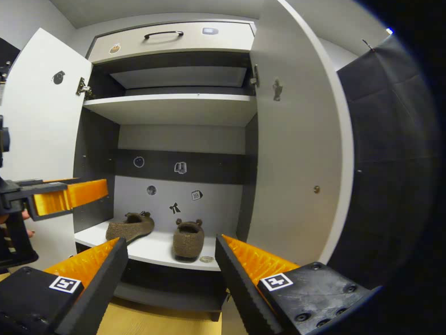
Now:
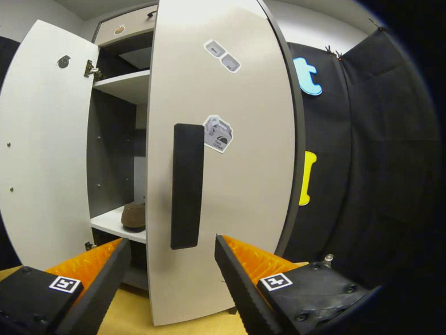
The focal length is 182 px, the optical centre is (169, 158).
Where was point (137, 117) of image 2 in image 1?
[120, 137]
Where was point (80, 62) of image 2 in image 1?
[73, 79]
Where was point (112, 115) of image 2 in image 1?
[98, 134]
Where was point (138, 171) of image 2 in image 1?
[120, 189]
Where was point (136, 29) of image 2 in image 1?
[133, 50]
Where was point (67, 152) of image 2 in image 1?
[55, 169]
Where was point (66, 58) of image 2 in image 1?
[61, 73]
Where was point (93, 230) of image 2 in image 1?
[77, 245]
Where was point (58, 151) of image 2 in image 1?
[47, 167]
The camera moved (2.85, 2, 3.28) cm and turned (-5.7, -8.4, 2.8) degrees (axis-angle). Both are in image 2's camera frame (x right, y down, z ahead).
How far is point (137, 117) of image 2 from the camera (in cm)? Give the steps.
In image 1: (120, 137)
Lens distortion: too large to triangulate
Depth ~ 72.9 cm
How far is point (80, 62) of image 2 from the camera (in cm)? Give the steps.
In image 1: (73, 79)
Lens distortion: too large to triangulate
Depth ~ 40.3 cm
